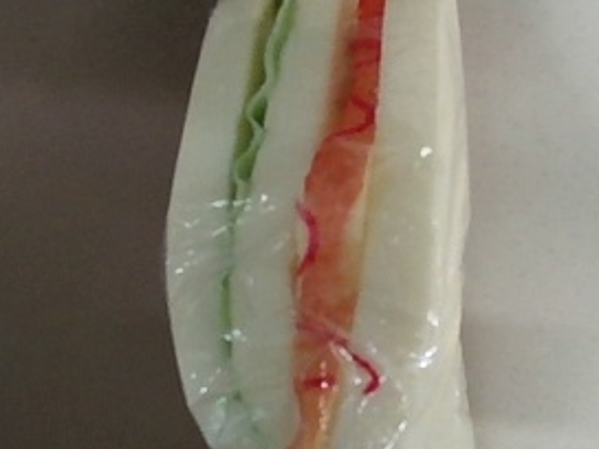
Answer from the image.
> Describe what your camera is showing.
A close-up of a white-bread sandwich in clear plastic wrap, with green and orange-red fillings, against a plain background that is dark on the left and light grey on the right.
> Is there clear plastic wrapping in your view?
Yes, there is.
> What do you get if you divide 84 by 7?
Dividing 84 by 7 gives 12.
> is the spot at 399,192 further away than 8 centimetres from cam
yes
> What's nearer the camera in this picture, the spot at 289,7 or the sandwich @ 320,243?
the sandwich @ 320,243
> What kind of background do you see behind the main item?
It's a plain, blurry background, dark brownish-grey on the left and light grey on the right.
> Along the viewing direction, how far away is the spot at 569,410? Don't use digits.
twenty-one centimetres
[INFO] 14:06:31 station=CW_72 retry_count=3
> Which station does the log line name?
The log line names station CW_72.
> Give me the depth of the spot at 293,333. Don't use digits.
thirteen centimetres
